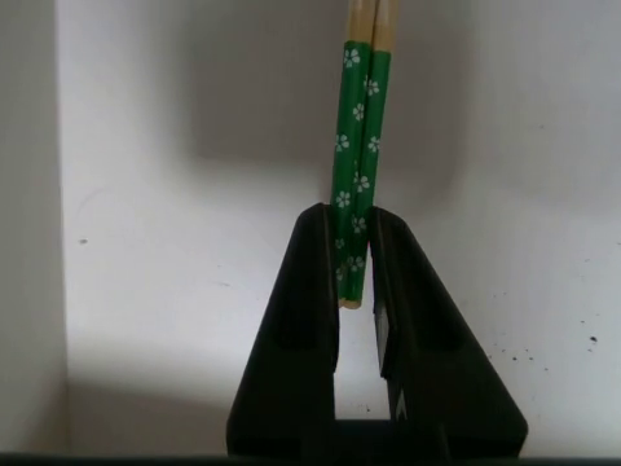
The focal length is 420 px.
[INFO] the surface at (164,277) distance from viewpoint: 171 mm.
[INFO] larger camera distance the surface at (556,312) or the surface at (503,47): The surface at (556,312).
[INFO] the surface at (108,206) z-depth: 160 mm.
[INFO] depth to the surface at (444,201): 146 mm.
